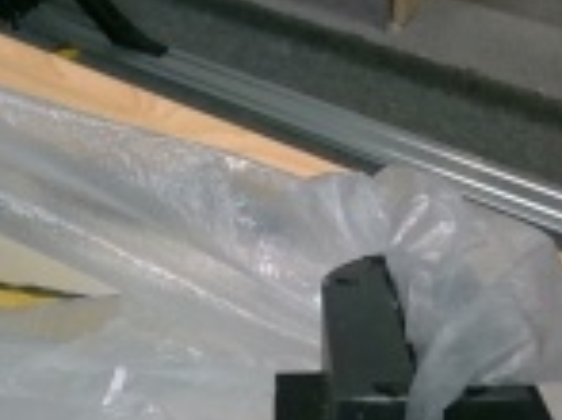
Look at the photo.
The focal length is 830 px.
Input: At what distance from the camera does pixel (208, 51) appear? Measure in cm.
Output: about 161 centimetres
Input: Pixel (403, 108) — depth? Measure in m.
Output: about 1.47 metres
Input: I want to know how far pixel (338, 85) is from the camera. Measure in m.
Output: about 1.52 metres
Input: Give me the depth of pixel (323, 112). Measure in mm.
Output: about 1471 millimetres
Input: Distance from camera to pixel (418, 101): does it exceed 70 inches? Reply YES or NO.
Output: NO
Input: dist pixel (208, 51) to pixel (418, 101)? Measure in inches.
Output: about 17 inches
